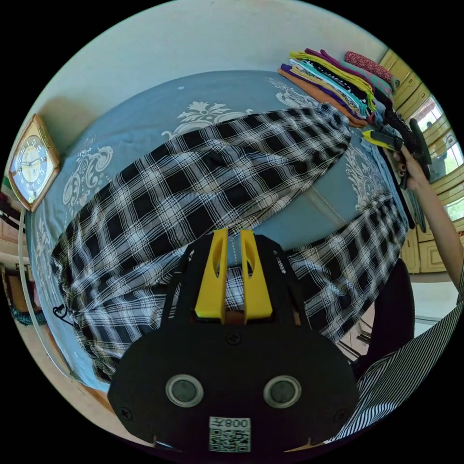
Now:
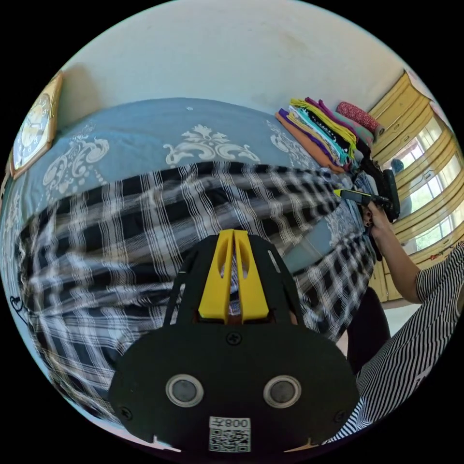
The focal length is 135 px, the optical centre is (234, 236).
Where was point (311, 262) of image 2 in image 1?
[333, 230]
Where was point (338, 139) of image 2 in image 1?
[352, 89]
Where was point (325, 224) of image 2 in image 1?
[350, 185]
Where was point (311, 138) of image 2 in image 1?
[323, 89]
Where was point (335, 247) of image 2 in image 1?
[362, 212]
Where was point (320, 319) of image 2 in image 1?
[341, 293]
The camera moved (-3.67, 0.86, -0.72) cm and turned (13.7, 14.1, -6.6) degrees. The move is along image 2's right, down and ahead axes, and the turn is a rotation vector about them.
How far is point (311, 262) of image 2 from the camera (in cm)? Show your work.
In image 1: (333, 230)
Lens distortion: too large to triangulate
Depth by eye ≈ 26.7 cm
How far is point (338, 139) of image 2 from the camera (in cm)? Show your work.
In image 1: (352, 89)
Lens distortion: too large to triangulate
Depth by eye ≈ 39.3 cm
